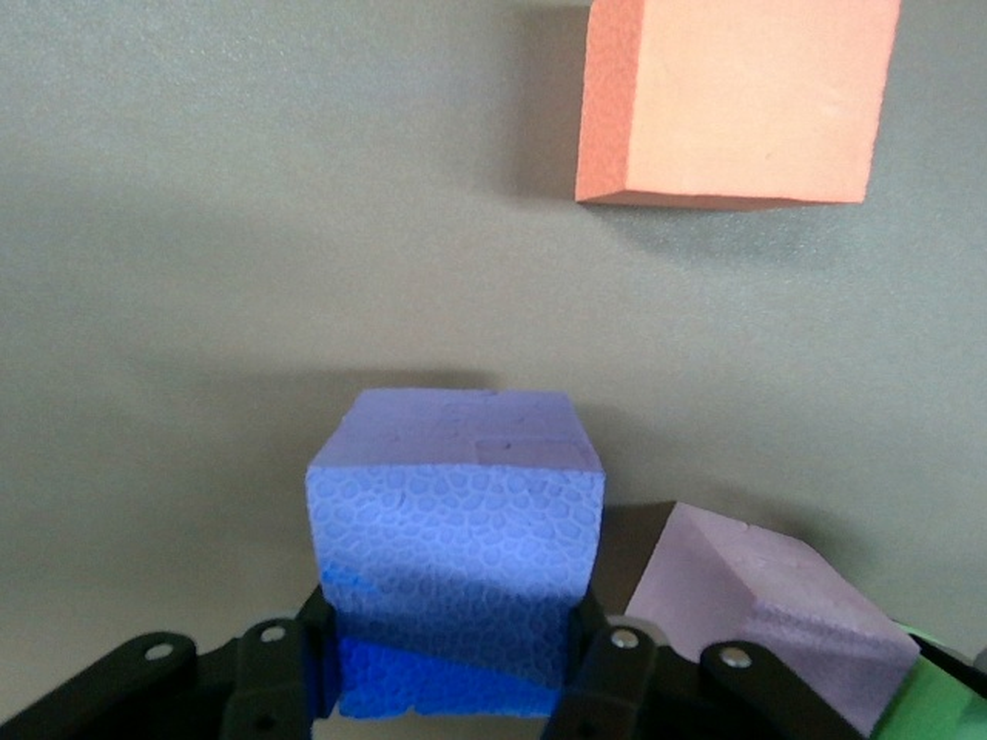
**Question:** Looking from the camera, where would a wedge on the blue block at 457,500 stop it from drifting sideways into the purple block at 725,578, left or right?
a: right
b: left
**Answer:** a: right

**Question:** To narrow the gap between the purple block at 725,578 and the blue block at 457,500 by nudging only the blue block at 457,500, which side of the blue block at 457,500 do you touch, right or left, in the camera's view?
a: right
b: left
**Answer:** b: left

